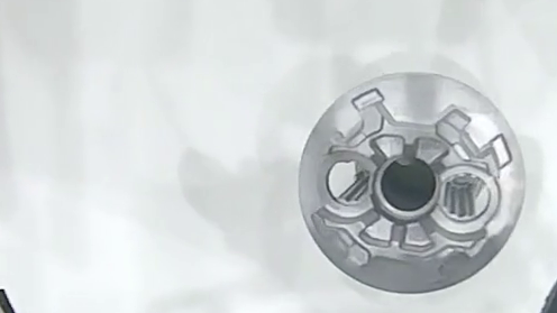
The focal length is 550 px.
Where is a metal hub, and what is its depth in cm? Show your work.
Location: (413, 180)
Endpoints: (301, 200), (521, 166)
Size in pixels = √((521 − 301)² + (200 − 166)²) = 223 px
Real size ≈ 5.7 cm
Distance from the camera = focal length × real size ÷ size in pixels = 550 × 5.7 ÷ 223 = 14.1 cm
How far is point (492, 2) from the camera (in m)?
0.170
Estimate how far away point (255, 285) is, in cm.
23.0
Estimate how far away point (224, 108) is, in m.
0.210
